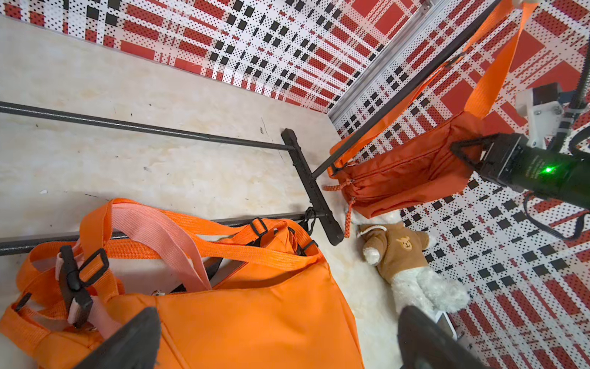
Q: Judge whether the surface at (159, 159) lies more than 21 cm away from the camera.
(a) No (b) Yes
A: b
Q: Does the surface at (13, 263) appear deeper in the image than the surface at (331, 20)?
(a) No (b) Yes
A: a
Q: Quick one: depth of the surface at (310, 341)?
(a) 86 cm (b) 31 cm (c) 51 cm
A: b
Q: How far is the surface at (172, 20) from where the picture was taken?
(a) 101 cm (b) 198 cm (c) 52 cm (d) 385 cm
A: c
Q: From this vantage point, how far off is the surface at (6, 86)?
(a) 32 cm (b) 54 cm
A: a
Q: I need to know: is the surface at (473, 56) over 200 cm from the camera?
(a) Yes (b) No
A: b
